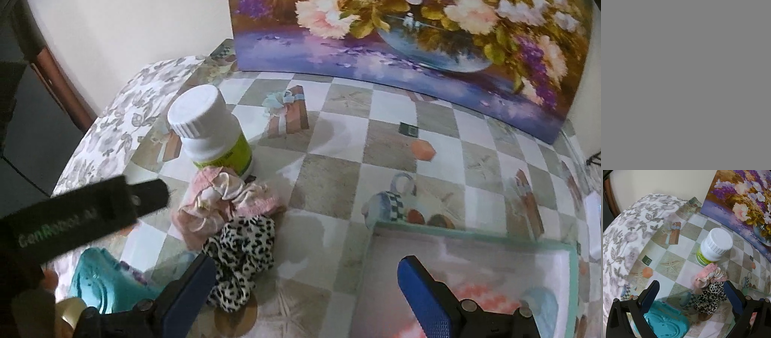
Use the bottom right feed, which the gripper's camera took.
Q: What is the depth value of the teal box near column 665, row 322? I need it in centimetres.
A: 7.7
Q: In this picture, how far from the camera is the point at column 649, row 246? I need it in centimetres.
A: 20.2
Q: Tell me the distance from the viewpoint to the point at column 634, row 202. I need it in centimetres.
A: 31.9
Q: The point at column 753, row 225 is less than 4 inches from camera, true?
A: No
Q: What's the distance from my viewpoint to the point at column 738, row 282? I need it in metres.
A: 0.203
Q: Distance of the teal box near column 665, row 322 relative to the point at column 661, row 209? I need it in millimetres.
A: 371
